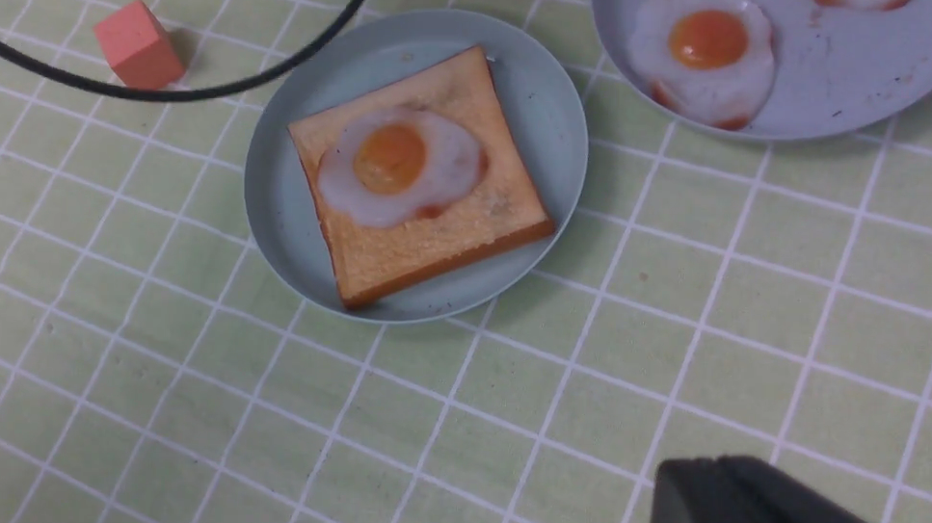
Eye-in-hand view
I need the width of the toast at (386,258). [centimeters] About 11 cm.
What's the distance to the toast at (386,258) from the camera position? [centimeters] About 45 cm.
